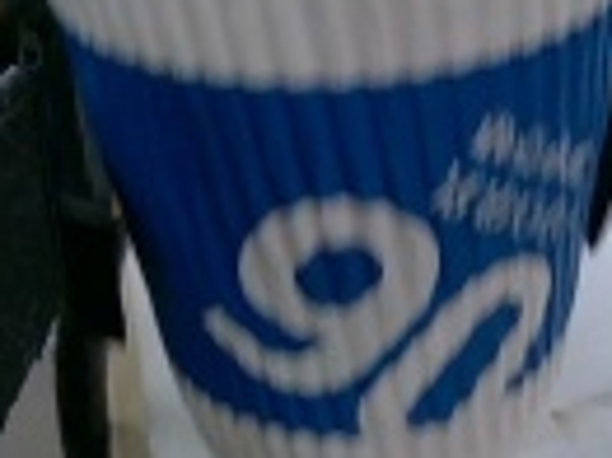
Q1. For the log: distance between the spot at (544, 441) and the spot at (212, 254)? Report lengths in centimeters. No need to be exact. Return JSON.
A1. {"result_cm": 26}

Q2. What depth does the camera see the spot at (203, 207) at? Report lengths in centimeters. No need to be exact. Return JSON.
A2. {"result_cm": 11}

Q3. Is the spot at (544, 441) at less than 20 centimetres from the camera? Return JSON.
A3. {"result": false}

